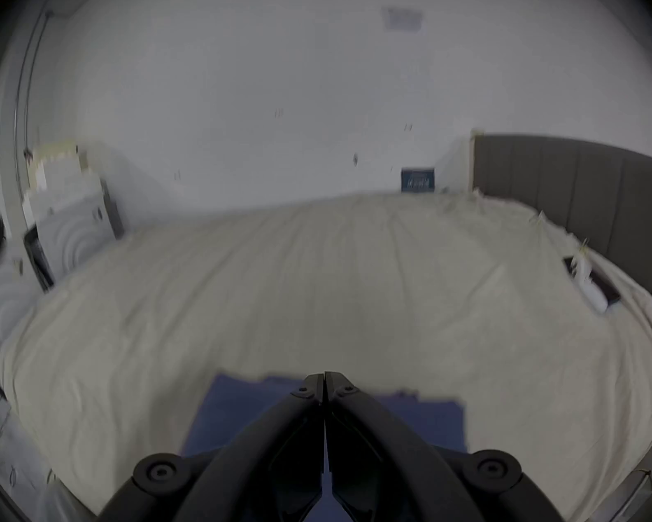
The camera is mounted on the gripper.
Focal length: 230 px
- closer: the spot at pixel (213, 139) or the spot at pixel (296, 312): The spot at pixel (296, 312).
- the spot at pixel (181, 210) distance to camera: 120.4 centimetres.
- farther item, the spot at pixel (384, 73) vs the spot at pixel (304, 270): The spot at pixel (384, 73).
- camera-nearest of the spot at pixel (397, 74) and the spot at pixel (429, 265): The spot at pixel (429, 265).
